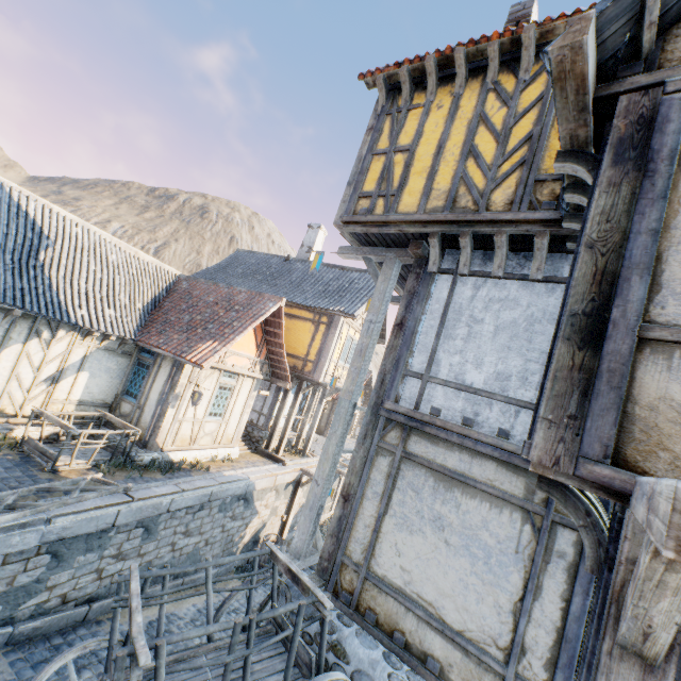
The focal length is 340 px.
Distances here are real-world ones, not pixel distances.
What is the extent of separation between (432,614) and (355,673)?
1296 millimetres

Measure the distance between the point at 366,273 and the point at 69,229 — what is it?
1177cm

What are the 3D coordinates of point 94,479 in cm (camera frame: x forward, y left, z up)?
(821, 594, -335)

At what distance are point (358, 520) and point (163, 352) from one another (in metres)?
8.12

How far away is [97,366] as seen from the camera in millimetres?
10586

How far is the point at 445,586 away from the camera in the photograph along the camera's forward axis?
4422 millimetres

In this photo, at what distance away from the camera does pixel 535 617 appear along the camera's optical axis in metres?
3.88

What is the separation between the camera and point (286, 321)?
1603 cm

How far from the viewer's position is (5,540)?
566 cm

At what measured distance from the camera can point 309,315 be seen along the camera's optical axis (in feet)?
51.4

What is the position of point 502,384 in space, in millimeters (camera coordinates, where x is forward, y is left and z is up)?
(4742, -2260, -615)

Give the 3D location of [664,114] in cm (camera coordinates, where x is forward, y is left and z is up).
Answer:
(250, -238, 166)

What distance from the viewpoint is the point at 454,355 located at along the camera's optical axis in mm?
5199

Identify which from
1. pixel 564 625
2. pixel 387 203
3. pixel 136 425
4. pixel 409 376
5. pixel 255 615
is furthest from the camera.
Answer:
pixel 136 425

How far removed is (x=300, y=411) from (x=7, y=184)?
13.9 metres

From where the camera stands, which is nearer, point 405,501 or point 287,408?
point 405,501

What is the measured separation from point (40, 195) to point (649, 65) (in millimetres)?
107052

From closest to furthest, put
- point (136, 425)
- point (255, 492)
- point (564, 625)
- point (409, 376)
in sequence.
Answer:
1. point (564, 625)
2. point (409, 376)
3. point (136, 425)
4. point (255, 492)

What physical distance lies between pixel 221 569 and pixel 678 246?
1379 centimetres

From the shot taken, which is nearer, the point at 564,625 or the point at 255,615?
the point at 255,615

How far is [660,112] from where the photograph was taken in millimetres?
2521

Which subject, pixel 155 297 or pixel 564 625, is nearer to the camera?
pixel 564 625

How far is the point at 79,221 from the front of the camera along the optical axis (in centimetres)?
1095
